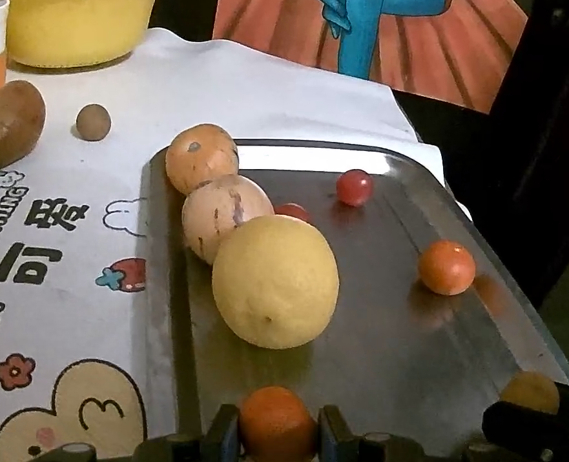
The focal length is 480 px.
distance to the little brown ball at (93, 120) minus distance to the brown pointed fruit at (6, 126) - 2in.
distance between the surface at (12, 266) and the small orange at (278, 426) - 7in.
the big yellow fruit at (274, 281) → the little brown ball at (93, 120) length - 9in.
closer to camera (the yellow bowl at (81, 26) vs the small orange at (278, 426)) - The small orange.
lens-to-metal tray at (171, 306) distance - 8in.
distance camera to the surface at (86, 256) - 9in.
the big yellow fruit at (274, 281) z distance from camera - 7in.
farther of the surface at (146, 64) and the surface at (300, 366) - The surface at (146, 64).
